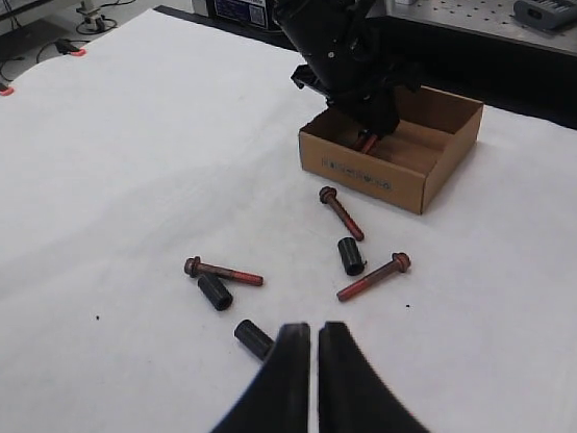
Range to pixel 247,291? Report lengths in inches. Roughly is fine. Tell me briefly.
In this image, the depth of pixel 247,291 is roughly 18 inches.
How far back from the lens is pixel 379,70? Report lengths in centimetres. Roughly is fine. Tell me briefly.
The z-distance from the camera to pixel 379,70 is 49 centimetres.
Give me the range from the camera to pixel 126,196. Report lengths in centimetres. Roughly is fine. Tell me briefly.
Pixel 126,196 is at a depth of 57 centimetres.
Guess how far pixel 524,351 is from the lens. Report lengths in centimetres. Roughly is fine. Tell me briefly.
In this image, the depth of pixel 524,351 is roughly 39 centimetres.
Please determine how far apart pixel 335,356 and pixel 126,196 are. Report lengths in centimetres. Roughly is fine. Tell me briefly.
The distance of pixel 335,356 from pixel 126,196 is about 51 centimetres.
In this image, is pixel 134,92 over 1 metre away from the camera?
no
